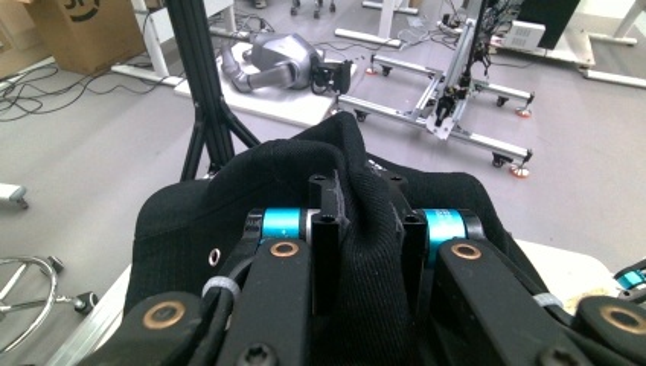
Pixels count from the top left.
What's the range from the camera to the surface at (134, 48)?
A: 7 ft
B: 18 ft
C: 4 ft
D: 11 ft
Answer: A
